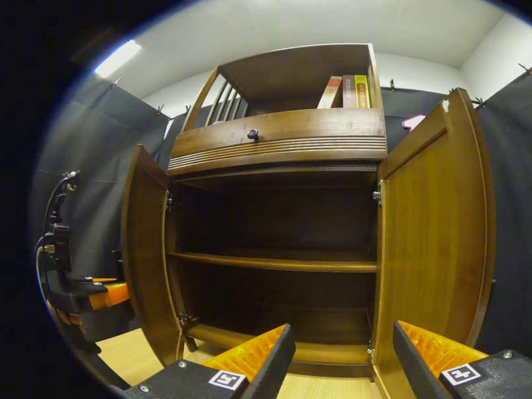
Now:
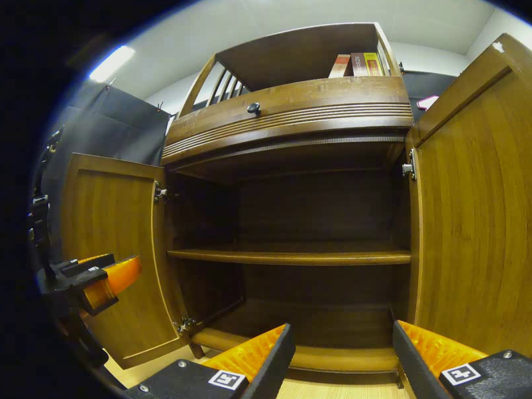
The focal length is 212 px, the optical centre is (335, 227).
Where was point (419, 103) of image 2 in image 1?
[404, 122]
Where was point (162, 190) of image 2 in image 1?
[168, 199]
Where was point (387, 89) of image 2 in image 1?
[368, 122]
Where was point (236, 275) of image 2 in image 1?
[228, 276]
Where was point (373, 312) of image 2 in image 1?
[348, 312]
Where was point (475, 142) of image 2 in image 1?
[418, 186]
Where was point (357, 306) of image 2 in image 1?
[336, 308]
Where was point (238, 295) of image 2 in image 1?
[229, 295]
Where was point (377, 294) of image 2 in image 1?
[355, 298]
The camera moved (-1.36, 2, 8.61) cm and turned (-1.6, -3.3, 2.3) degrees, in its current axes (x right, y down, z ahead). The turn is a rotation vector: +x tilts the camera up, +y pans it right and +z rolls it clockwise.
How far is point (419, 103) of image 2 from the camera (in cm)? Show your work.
Same point in image 1: (404, 122)
Lens distortion: too large to triangulate
Depth by eye: about 78.6 cm
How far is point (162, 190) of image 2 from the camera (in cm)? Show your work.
Same point in image 1: (168, 199)
Lens distortion: too large to triangulate
Depth by eye: about 38.5 cm
